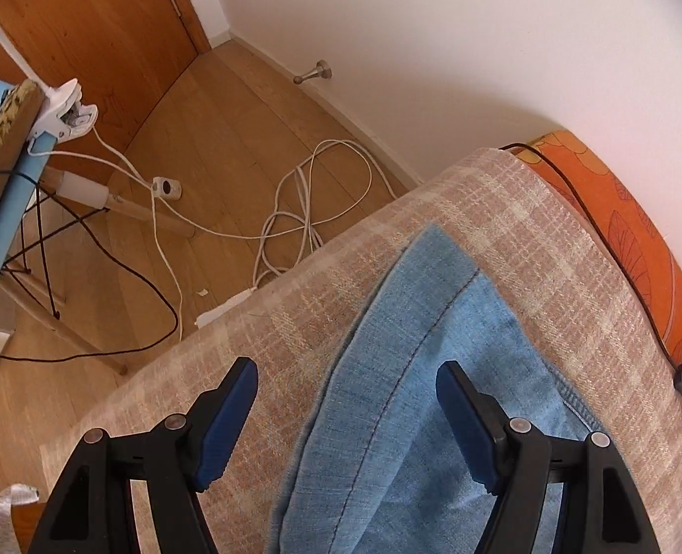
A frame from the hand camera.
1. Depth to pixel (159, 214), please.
Around 556 millimeters
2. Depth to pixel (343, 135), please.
Around 680 millimeters
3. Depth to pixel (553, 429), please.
Around 121 millimeters
